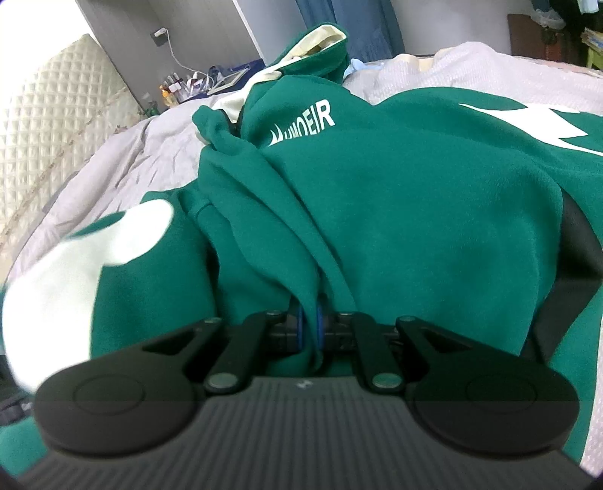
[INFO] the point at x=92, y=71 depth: 0.75 metres
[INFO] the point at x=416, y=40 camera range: 1.60 metres
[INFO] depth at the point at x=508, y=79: 0.26 metres
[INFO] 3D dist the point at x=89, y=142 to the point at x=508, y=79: 1.27 metres
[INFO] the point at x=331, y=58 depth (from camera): 0.38 metres
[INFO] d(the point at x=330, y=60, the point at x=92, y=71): 1.08 metres
